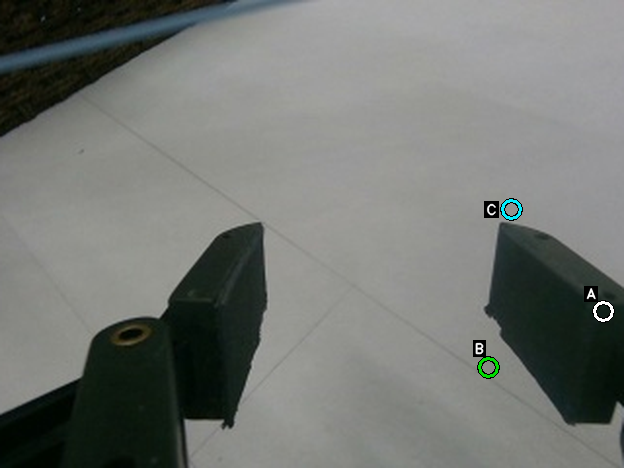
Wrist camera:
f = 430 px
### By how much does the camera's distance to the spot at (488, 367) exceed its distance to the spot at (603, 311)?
I'd say 91 mm.

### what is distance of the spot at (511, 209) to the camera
195 mm or so.

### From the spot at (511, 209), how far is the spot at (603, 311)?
That's roughly 142 mm.

